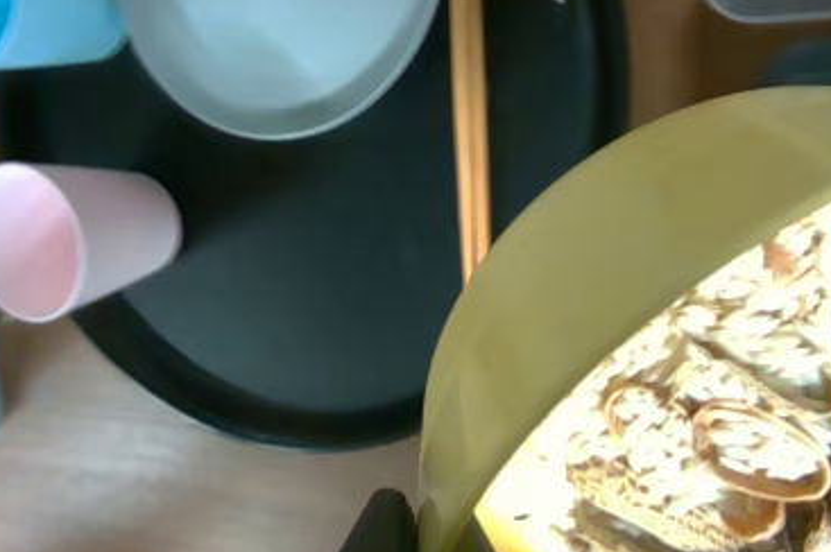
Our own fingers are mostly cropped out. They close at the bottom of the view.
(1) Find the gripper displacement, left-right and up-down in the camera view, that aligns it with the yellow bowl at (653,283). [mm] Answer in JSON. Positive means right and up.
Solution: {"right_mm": 23, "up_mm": 40}
